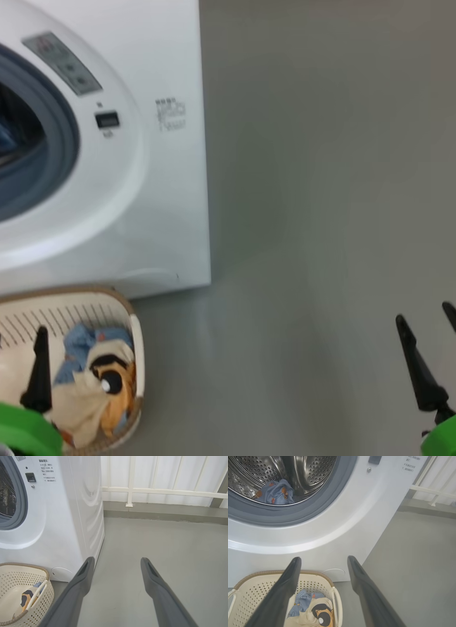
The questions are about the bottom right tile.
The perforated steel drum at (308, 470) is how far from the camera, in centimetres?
The depth is 44.9 centimetres.

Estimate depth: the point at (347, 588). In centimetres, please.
49.0 centimetres or so.

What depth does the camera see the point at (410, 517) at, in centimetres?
119.0 centimetres.

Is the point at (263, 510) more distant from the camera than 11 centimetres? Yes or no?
yes

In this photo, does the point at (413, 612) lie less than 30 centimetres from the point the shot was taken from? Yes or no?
no

